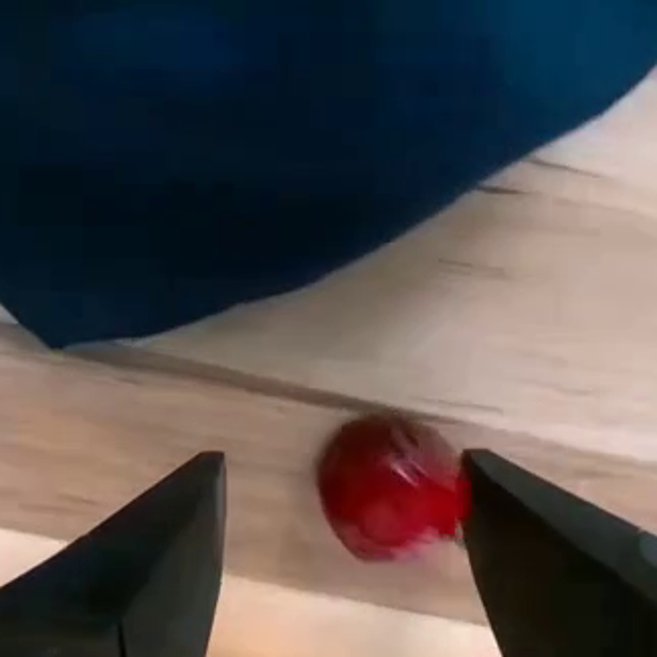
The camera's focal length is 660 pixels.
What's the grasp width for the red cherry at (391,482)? 2.3 cm
